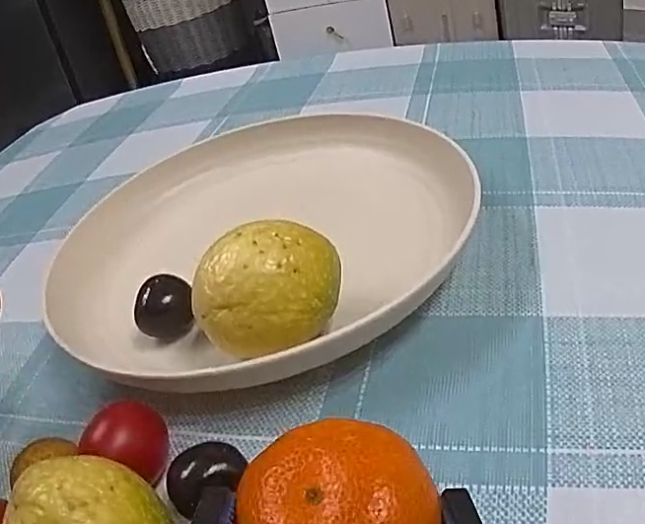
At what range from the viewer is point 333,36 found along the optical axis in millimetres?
1683

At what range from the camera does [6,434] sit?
0.222m

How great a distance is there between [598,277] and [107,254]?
23.0cm

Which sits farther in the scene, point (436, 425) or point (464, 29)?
point (464, 29)

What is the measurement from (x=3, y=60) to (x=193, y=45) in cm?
76.4

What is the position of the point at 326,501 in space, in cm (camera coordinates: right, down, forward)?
(0.1, 4.1, 9.9)

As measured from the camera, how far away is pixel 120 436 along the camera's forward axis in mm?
175

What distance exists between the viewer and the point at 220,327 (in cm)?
19.4

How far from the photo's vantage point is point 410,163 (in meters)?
0.297

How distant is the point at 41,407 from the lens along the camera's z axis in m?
0.231

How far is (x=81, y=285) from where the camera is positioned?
27.2 centimetres

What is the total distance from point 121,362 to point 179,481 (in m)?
0.083

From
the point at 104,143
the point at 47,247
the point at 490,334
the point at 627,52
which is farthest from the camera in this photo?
the point at 104,143

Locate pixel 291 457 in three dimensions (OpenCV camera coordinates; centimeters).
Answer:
(-0.6, 3.6, 10.8)

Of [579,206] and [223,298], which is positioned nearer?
[223,298]

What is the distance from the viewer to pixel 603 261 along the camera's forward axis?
8.99 inches

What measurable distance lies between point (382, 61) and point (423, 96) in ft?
0.309

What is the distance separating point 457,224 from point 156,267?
0.144 meters

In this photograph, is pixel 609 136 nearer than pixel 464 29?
Yes

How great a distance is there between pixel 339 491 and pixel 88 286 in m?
0.211

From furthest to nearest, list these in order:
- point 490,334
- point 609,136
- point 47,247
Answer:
point 47,247 → point 609,136 → point 490,334

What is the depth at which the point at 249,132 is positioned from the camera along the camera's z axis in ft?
1.116

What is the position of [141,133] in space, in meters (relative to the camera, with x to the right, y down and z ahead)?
(-0.144, -0.106, 0.467)
